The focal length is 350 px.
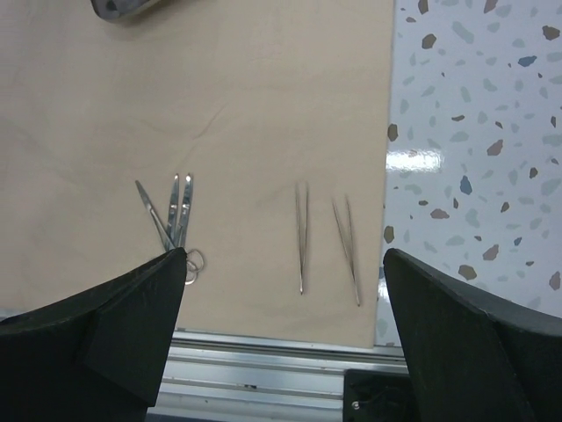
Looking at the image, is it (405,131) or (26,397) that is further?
(405,131)

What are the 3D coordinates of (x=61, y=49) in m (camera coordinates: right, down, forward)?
(-0.300, -0.220, 0.451)

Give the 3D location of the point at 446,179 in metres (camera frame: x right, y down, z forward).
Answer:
(0.183, -0.042, 0.396)

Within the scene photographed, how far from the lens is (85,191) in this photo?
1.469 feet

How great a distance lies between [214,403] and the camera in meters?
0.429

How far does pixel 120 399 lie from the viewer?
9.2cm

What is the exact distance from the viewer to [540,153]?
384 millimetres

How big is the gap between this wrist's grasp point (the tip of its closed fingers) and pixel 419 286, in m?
0.058

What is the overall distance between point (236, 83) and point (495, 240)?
35.6 cm

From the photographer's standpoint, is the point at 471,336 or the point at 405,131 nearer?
the point at 471,336

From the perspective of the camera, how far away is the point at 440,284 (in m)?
0.101

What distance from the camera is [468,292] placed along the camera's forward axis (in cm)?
9.5

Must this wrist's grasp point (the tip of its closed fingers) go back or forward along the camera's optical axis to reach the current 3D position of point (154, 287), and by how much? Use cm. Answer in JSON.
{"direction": "back", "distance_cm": 3.6}

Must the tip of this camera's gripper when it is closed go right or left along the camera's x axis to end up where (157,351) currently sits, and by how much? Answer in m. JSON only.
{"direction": "left", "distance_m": 0.043}

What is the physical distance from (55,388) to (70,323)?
12 millimetres

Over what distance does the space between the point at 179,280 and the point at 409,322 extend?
0.293 feet

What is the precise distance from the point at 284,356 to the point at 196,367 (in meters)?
0.114

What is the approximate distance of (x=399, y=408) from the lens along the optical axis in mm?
391

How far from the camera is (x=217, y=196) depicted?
1.399ft

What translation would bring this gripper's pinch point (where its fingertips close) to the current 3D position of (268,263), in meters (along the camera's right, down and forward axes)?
(-0.023, 0.039, 0.270)

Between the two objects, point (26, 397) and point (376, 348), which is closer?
point (26, 397)

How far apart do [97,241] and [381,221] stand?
360 millimetres

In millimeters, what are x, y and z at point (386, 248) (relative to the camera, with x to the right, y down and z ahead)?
(116, 37, 405)

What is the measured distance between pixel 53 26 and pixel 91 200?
0.236 metres

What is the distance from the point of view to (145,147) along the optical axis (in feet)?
1.433
